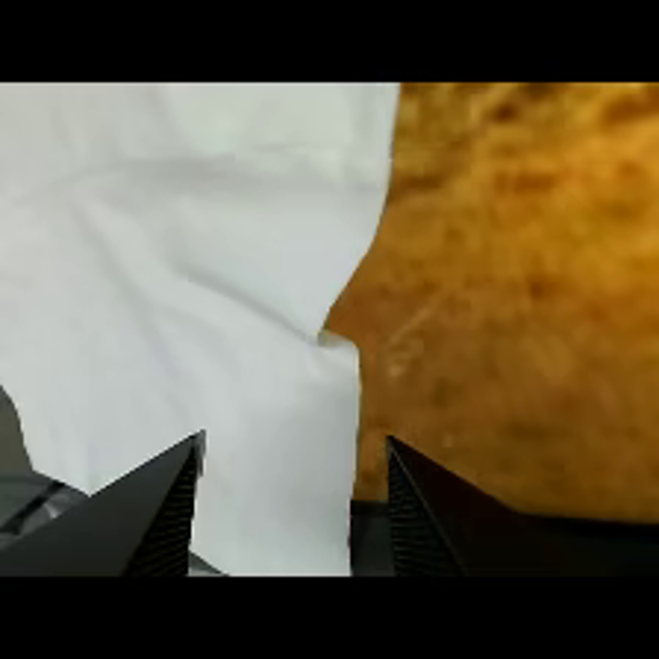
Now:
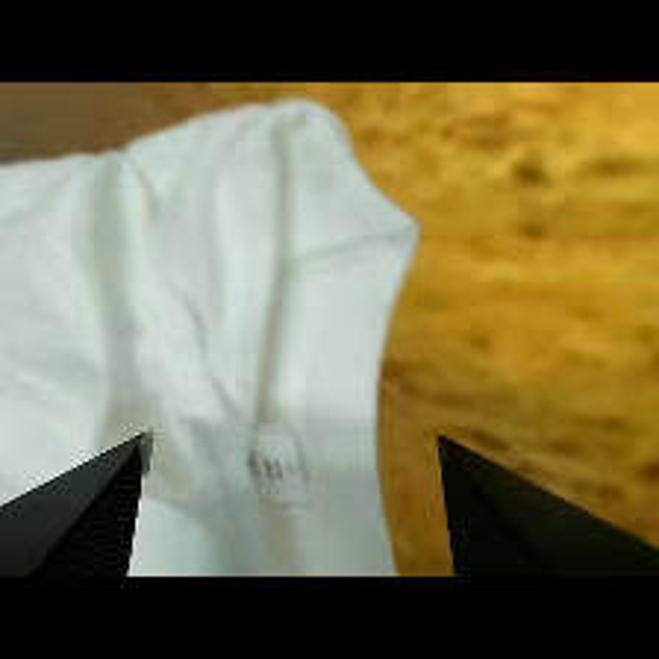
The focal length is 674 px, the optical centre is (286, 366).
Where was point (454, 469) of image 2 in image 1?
on the gripper
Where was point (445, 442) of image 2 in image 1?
on the gripper
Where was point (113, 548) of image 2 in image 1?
on the gripper
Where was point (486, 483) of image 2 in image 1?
on the gripper
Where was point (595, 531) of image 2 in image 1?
on the gripper
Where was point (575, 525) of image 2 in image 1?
on the gripper
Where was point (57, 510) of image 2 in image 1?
on the gripper
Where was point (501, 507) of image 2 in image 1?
on the gripper
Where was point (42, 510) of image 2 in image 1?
on the gripper
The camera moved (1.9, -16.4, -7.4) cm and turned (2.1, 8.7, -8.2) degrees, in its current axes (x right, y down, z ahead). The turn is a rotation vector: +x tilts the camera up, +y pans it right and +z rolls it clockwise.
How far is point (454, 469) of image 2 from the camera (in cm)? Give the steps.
Same point in image 1: it moves with the camera, so can't triangulate
Depth by eye ≈ 17.9 cm
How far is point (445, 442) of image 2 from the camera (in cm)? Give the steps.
Same point in image 1: it moves with the camera, so can't triangulate
Depth by eye ≈ 19.8 cm
